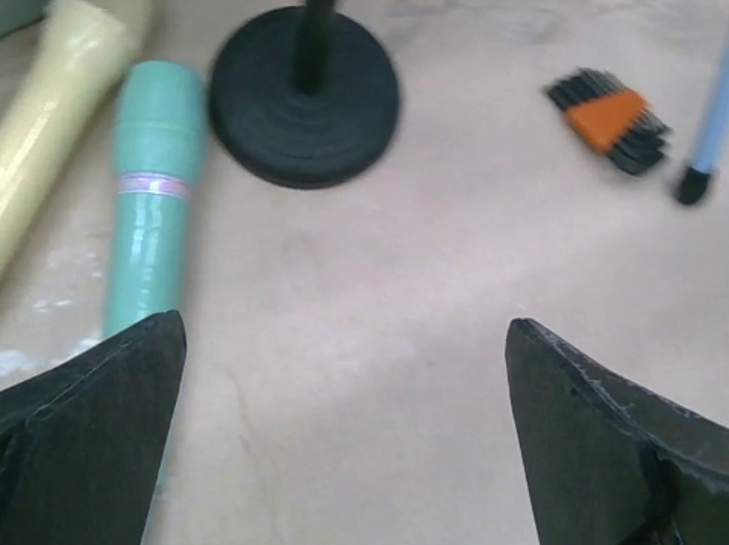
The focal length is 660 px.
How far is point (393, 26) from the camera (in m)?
0.402
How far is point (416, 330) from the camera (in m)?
0.349
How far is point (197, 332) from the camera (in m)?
0.330
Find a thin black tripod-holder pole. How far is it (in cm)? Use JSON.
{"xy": [303, 91], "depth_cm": 35.4}
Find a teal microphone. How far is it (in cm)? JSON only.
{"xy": [161, 126], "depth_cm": 31.4}
